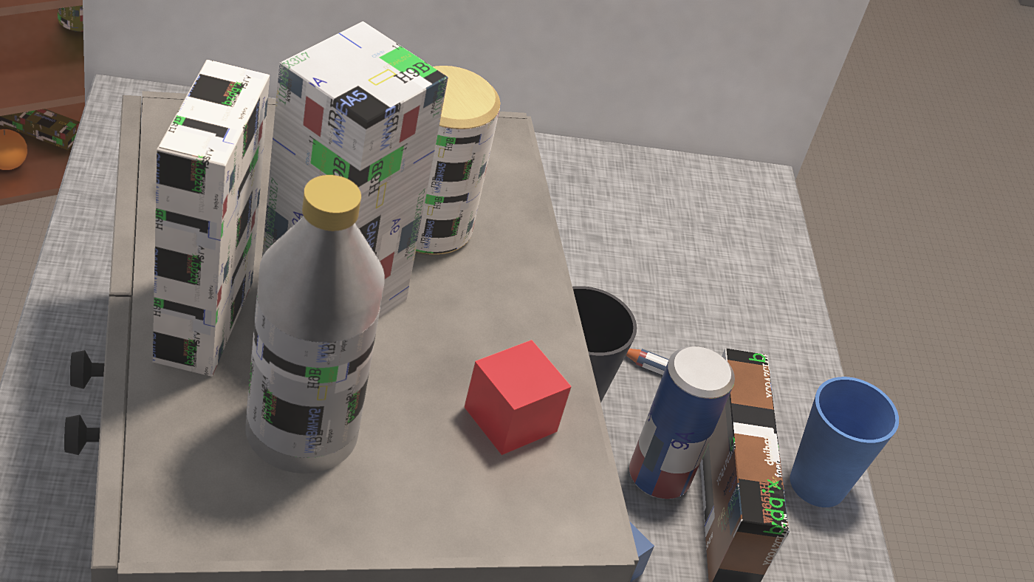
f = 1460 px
### How much jaw opening does the block near (516, 396) require, in cm?
6.1 centimeters

### I need the width of the cup near (835, 451). [cm]
6.1 centimeters

### What's your best estimate of how long the cup near (835, 451) is, in cm?
11.1 centimeters

